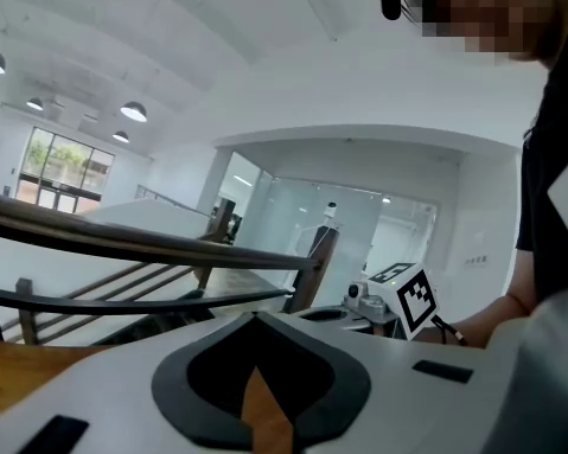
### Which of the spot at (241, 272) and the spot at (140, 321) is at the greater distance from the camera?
the spot at (241, 272)

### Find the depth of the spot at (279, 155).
3.95 m

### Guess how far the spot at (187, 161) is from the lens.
3.56 m

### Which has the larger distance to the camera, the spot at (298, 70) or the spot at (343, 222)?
the spot at (343, 222)

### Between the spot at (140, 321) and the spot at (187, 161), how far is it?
3.35 m

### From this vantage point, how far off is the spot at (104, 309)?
0.32 m

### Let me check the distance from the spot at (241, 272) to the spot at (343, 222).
2.33 m

